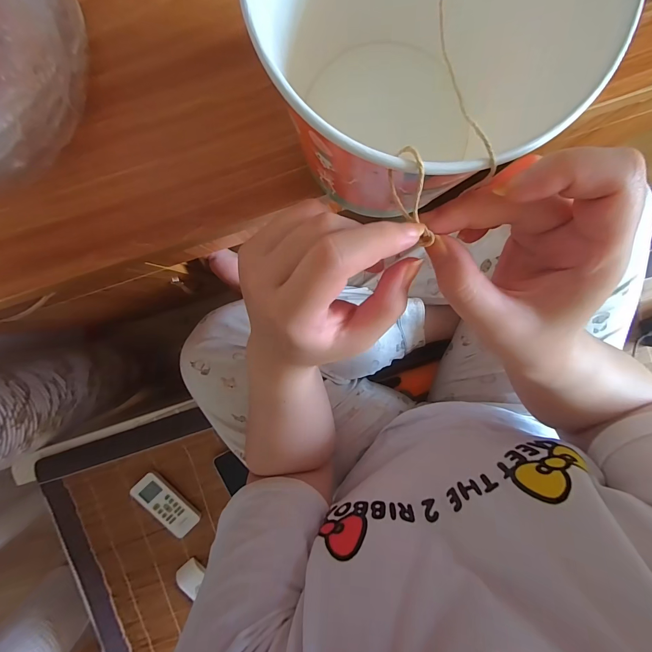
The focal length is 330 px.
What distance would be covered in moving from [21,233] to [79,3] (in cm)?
18.2

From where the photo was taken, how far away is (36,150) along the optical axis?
0.815ft

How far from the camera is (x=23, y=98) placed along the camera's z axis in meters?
0.221

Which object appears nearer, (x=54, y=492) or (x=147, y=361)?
(x=54, y=492)

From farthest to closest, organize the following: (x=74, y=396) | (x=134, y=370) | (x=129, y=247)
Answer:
(x=134, y=370)
(x=74, y=396)
(x=129, y=247)

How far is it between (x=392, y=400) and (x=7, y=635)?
3.222ft

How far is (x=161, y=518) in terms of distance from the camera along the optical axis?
0.613 m

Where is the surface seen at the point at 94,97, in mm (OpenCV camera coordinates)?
(-180, -177, 257)

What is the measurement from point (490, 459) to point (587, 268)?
0.698ft

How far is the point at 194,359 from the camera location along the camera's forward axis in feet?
1.294

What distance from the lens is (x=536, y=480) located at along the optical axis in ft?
0.819

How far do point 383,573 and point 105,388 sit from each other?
82.8 cm

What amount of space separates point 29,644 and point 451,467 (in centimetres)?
103.8

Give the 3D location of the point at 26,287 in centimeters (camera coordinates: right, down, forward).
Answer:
(-27.3, -3.5, 30.1)

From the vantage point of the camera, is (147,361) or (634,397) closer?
(634,397)

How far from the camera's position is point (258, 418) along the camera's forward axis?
31.5 centimetres

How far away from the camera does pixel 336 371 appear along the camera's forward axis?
17.69 inches

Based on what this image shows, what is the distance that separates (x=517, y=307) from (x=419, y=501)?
0.212 meters

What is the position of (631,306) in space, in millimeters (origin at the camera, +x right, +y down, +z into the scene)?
(380, -24, 411)

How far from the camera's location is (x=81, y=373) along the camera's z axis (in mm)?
711

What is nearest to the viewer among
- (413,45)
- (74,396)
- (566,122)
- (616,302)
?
(566,122)

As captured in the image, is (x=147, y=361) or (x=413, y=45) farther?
(x=147, y=361)

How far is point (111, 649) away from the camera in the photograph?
2.086 feet
